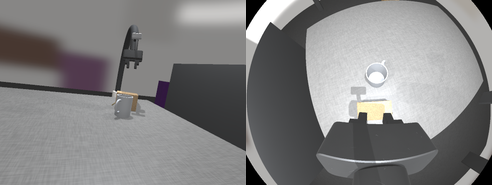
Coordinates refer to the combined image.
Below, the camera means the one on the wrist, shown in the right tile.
From the camera's viewpoint, the closer of the mug near (376, 74) and the box near (375, 109) is the box.
The distance of the box near (375, 109) from the mug near (376, 74) is about eighteen centimetres.
Looking at the point at (320, 19) and the point at (412, 101), the one further back is the point at (320, 19).
The distance between the lens and the point at (319, 60) is forty-three centimetres.
The point at (285, 112) is at a depth of thirty-three centimetres.
The depth at the point at (309, 59) is forty-four centimetres.
By my estimate, the point at (405, 29) is forty-two centimetres from the camera.
Relative to the camera, the point at (353, 72) sits at a depth of forty-one centimetres.
